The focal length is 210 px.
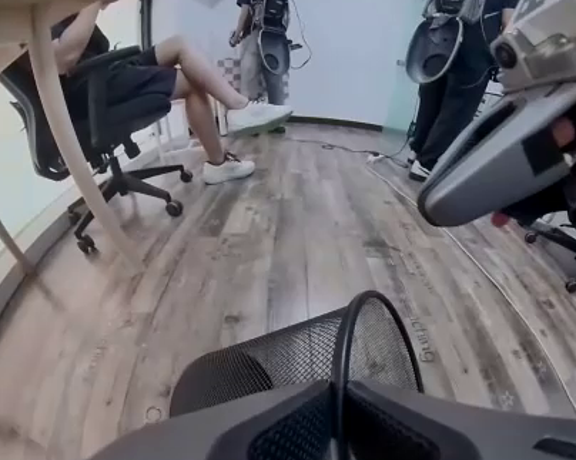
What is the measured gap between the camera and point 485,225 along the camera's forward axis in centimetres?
87.2

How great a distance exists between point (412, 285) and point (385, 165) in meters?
1.237

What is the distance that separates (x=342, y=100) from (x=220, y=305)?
3.139 metres

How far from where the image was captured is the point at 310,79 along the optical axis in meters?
2.665

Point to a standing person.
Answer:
(265, 20)

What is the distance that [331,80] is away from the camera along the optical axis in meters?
2.650

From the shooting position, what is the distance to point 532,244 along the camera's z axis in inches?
29.35

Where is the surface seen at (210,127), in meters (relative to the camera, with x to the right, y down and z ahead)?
(-0.368, -0.481, 1.001)

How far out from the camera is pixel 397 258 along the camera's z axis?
651 millimetres

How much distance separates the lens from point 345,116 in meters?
2.902

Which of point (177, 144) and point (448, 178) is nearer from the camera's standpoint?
point (448, 178)

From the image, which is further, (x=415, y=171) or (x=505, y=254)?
(x=415, y=171)

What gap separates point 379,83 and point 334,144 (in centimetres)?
157.7

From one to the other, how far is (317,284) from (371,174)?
3.381 feet

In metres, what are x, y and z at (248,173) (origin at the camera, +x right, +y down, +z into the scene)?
(-0.220, -0.318, 1.237)

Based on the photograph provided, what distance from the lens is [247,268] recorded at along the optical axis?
0.629 meters

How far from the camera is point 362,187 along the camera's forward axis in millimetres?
1151

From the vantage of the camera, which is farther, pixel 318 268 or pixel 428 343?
pixel 318 268
